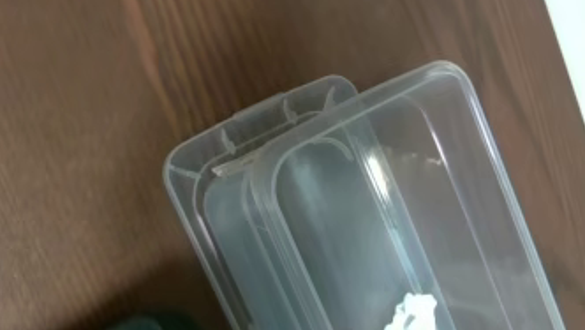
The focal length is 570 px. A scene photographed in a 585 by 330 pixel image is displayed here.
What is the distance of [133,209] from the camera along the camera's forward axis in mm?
308

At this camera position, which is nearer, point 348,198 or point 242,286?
point 242,286

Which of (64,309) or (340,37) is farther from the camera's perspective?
(340,37)

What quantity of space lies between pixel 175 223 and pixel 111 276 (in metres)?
0.04

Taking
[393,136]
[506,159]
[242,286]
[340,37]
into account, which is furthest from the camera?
[506,159]

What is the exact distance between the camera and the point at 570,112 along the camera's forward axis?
50.9 centimetres

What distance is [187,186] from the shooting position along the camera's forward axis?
32.3 cm

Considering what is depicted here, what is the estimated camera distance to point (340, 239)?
0.37m

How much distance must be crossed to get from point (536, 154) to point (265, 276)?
0.981ft

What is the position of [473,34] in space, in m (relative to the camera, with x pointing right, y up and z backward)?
(0.140, 0.101, -0.457)

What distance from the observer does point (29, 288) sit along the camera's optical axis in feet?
0.91

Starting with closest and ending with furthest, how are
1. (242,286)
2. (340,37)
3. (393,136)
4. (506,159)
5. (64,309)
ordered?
(64,309)
(242,286)
(393,136)
(340,37)
(506,159)

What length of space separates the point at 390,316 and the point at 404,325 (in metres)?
0.01

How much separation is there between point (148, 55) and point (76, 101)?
4.9 centimetres

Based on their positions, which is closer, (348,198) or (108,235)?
(108,235)

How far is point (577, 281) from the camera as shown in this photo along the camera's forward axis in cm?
49.1

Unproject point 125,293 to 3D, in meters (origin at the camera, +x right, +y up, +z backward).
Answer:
(-0.089, -0.069, -0.300)

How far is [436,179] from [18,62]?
236mm

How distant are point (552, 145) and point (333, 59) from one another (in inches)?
8.89

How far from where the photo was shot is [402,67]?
417 mm

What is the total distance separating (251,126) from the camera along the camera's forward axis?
0.35 metres

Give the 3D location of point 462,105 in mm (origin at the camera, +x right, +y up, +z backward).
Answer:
(87, 30, -298)

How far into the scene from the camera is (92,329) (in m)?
0.29
